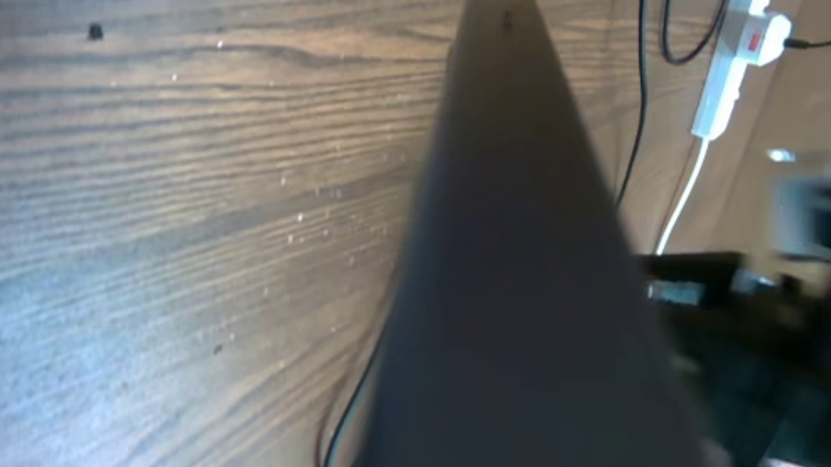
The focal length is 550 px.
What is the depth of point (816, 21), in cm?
82.5
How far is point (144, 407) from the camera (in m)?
0.229
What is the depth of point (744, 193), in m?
0.966
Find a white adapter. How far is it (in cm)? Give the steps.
Location: (752, 34)
Edge pixels: (718, 40), (775, 56)
Size in the image = √((775 − 718)² + (56 − 40)²) = 59 px
True size ≈ 6.1 cm
Depth = focal length × true size / size in the image = 550 × 6.1 / 59 = 56.9 cm
